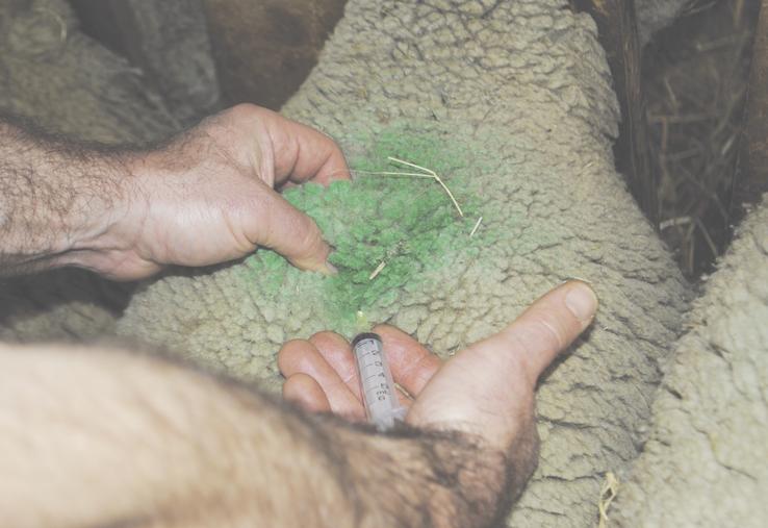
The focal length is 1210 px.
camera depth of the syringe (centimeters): 65.2
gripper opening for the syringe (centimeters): 1.7
